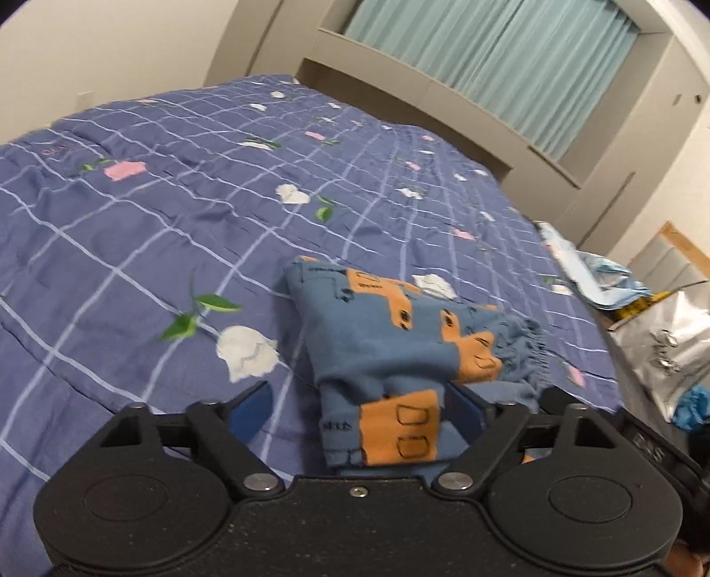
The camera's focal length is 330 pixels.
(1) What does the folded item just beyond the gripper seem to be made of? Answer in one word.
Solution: Fabric
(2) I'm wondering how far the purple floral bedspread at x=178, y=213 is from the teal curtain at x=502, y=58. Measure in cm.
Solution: 236.7 centimeters
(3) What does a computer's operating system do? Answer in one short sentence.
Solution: It manages the computer's hardware and lets other programs run on it.
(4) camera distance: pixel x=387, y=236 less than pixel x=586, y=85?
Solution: yes
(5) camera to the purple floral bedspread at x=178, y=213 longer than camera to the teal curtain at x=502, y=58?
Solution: no
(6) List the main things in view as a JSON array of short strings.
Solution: ["bed with a purple floral cover", "folded blue garment with orange patterns", "teal curtain", "shiny silver bag", "black gripper", "beige wall panels"]
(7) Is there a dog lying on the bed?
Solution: No, there is no dog on the bed.
